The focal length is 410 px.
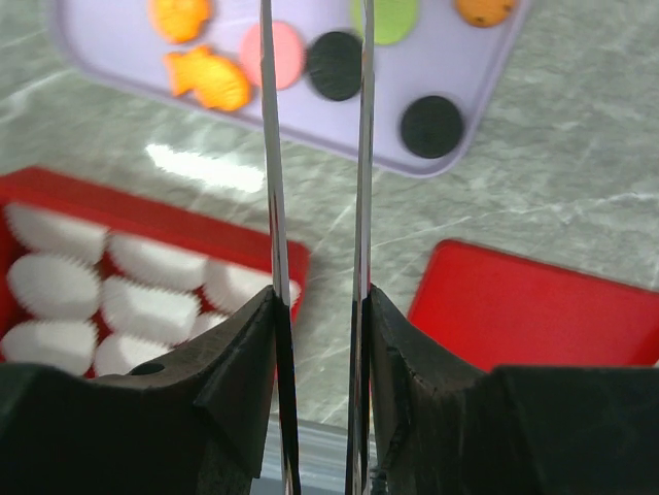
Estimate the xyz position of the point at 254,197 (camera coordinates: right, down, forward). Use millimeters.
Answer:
(-68, -40, 337)

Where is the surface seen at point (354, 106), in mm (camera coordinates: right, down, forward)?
(13, -104, 303)

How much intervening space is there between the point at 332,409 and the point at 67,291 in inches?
11.01

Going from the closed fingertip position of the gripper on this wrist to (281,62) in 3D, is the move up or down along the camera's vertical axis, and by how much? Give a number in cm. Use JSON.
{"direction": "up", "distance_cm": 14.8}

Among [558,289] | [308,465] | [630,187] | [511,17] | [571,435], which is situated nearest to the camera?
[571,435]

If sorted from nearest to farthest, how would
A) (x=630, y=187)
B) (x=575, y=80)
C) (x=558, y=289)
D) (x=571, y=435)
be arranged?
(x=571, y=435) → (x=575, y=80) → (x=630, y=187) → (x=558, y=289)

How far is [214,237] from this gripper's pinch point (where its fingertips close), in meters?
0.19

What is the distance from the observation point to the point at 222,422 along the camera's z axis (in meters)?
0.07

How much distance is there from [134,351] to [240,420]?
33.3 cm

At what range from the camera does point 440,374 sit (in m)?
0.07

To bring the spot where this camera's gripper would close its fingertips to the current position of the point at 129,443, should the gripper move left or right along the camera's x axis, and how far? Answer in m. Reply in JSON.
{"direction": "left", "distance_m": 0.020}

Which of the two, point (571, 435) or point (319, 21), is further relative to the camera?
point (319, 21)

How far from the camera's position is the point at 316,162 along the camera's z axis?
0.32 metres

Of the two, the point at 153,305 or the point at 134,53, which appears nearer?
the point at 134,53

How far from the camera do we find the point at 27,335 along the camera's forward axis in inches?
14.59

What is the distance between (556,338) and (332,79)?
0.32 metres

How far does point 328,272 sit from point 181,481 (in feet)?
0.99

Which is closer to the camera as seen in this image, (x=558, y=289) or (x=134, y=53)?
(x=134, y=53)

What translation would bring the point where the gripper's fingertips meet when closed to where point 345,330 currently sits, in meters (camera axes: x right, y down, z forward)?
(0.013, 0.063, 0.241)

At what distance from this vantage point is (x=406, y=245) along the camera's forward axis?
1.157ft

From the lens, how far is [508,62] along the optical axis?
0.29 meters

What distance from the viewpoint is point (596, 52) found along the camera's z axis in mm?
288

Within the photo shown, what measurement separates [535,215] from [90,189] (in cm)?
36.4

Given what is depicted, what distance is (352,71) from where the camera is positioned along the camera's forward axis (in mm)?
281

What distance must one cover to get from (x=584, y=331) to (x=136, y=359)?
426mm

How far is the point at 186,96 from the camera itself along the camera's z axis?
0.30 metres

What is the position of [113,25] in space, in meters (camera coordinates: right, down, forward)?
(-0.158, -0.156, 0.284)
